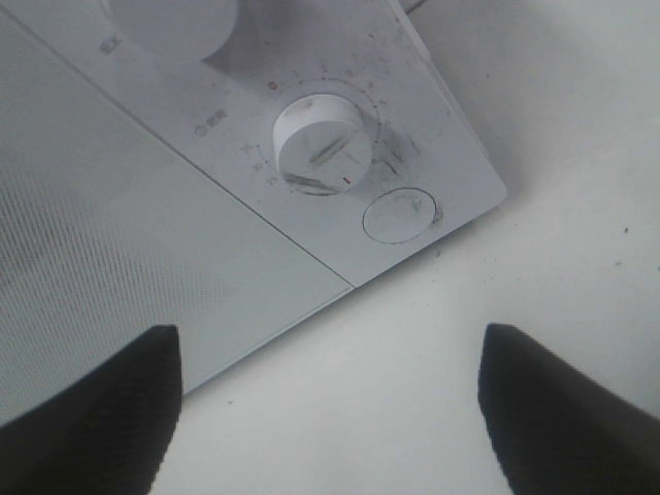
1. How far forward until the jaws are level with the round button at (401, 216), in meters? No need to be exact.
about 0.13 m
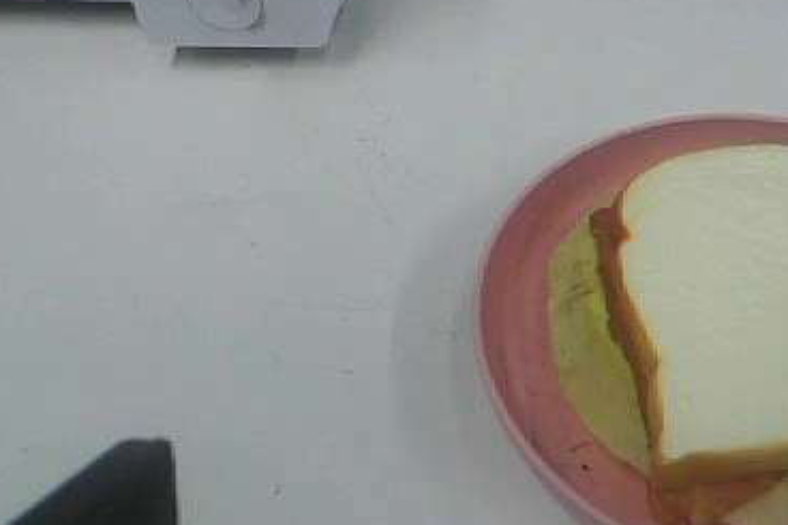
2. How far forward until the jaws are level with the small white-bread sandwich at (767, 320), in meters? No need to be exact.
about 0.23 m
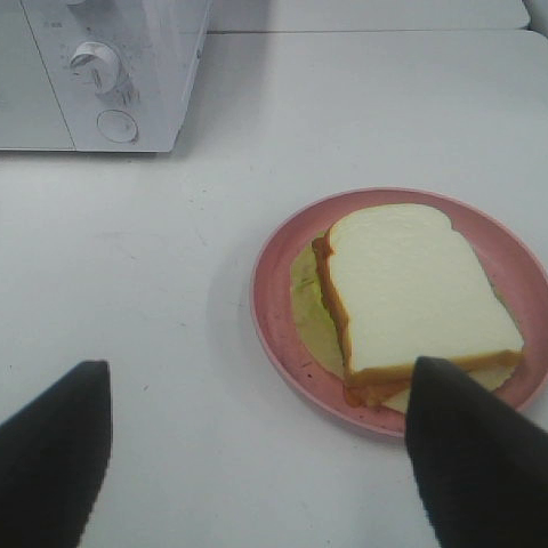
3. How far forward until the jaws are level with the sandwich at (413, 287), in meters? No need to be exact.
about 0.24 m
